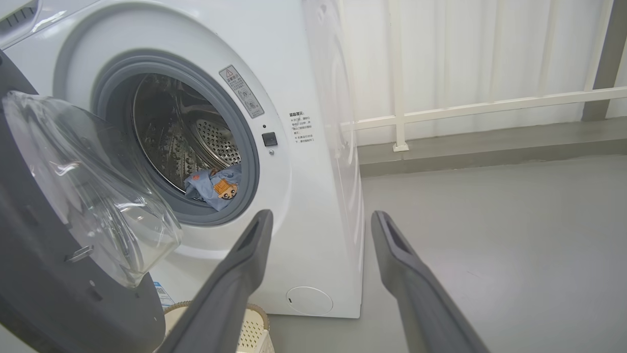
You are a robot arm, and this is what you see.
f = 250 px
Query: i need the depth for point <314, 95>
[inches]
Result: 13in
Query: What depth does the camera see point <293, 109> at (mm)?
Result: 340mm
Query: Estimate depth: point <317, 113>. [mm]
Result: 337mm
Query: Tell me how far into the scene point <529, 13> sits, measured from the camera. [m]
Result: 0.87m
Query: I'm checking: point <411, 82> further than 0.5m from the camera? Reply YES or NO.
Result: YES
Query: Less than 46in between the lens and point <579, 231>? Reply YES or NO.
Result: YES
